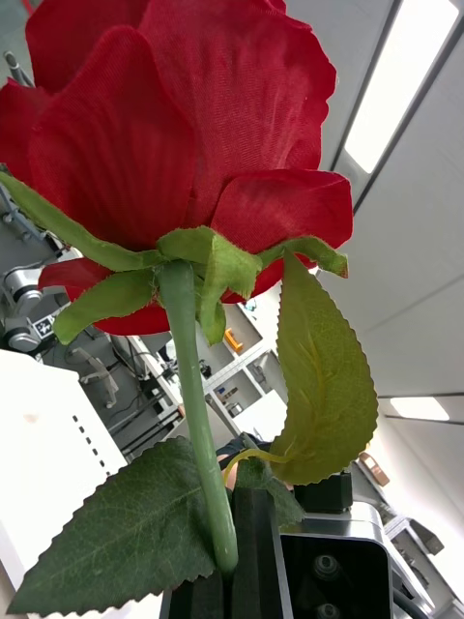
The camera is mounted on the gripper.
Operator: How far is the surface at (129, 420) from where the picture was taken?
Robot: ~350.7 cm
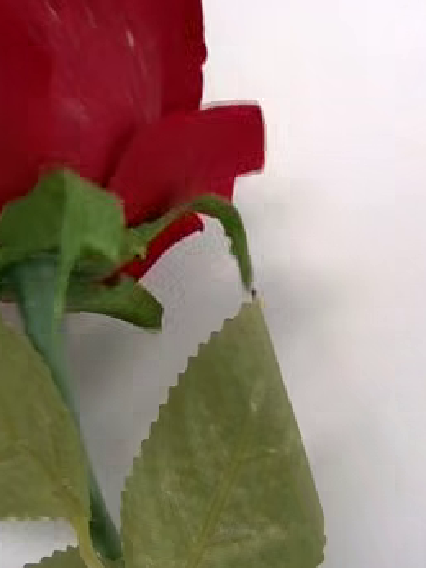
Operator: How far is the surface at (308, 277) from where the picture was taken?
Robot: ~17.5 cm
